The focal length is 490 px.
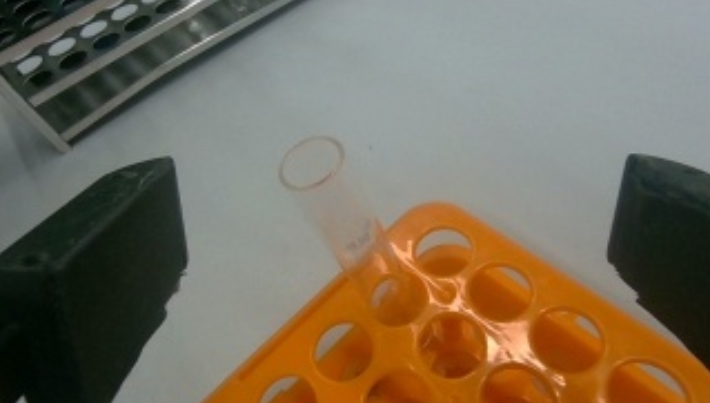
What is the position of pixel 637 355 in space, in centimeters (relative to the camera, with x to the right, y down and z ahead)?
(7.4, 4.0, 12.7)

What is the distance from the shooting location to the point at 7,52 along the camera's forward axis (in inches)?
10.59

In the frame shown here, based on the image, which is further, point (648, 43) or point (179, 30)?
point (179, 30)

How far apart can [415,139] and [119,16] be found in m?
0.21

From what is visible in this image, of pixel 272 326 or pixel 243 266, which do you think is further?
pixel 243 266

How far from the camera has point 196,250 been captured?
0.24 meters

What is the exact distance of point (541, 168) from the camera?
229 millimetres

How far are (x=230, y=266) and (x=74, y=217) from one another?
166 mm

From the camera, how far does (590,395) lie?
12.4cm

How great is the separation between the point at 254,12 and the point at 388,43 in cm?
10.4

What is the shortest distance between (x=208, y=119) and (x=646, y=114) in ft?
0.81

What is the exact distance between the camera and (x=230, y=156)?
0.918 ft

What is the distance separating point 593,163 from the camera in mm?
224

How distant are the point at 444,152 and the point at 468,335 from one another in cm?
12.4

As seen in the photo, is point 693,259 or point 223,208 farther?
point 223,208

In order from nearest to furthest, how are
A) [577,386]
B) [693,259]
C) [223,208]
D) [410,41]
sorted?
[693,259] → [577,386] → [223,208] → [410,41]

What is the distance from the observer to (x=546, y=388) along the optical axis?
127mm

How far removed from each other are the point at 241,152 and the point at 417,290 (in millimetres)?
164

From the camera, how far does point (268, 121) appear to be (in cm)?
29.2

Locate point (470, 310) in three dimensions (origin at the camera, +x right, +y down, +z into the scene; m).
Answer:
(0.034, 0.032, 0.143)

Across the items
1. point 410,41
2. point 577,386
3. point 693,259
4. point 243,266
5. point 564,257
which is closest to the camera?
point 693,259

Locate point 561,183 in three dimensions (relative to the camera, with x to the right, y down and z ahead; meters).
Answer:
(0.095, -0.008, 0.221)

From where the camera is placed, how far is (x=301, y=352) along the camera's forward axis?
148 millimetres
